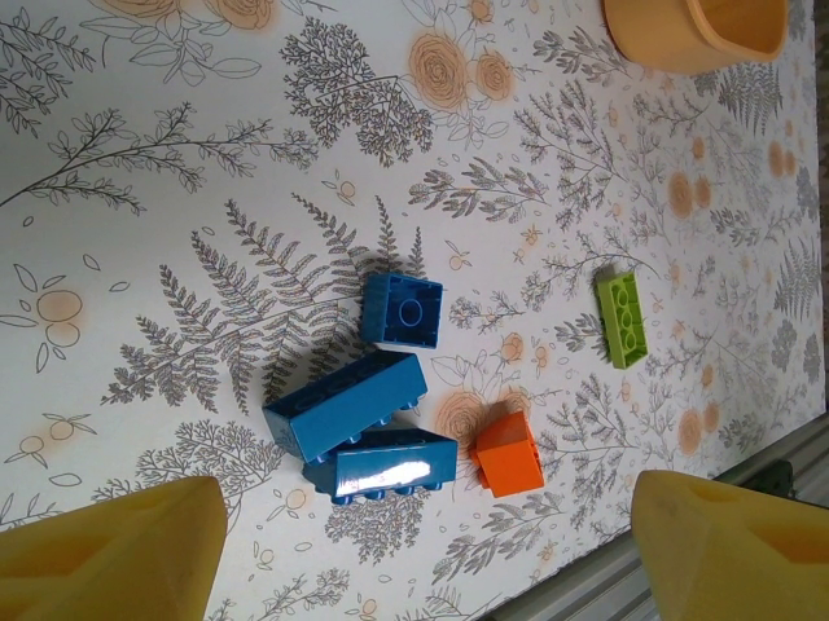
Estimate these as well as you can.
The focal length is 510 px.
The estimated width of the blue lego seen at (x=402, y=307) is 37 mm.
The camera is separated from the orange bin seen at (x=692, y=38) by 325 mm.
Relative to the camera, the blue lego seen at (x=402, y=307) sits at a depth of 233 mm.
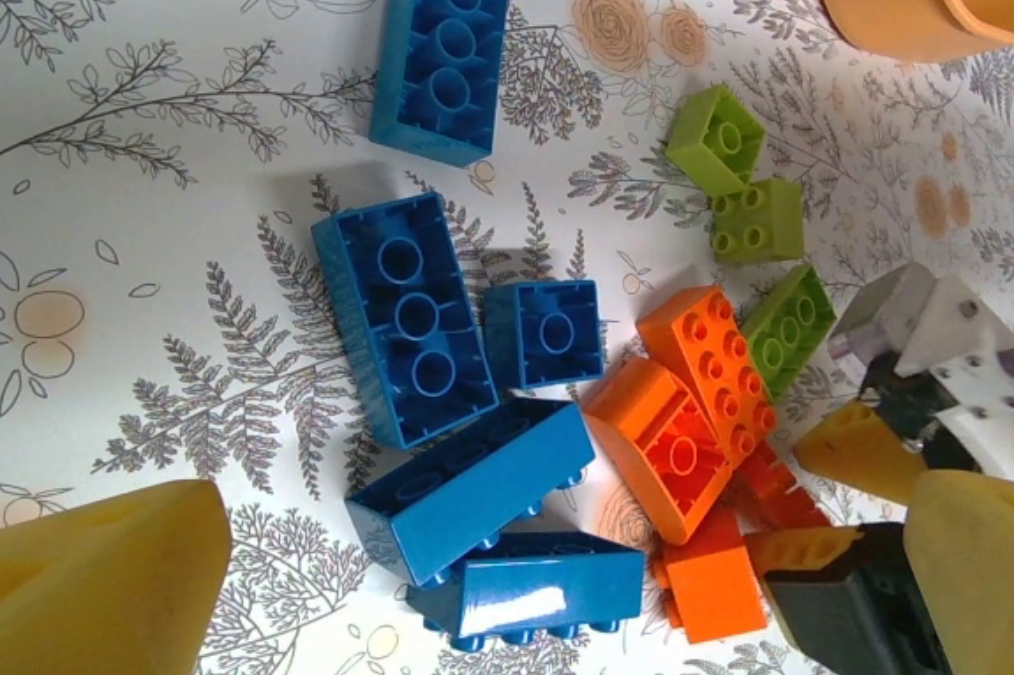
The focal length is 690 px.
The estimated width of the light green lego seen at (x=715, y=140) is 38 mm.
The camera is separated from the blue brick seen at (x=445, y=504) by 174 mm.
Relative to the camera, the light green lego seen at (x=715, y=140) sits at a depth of 273 mm.
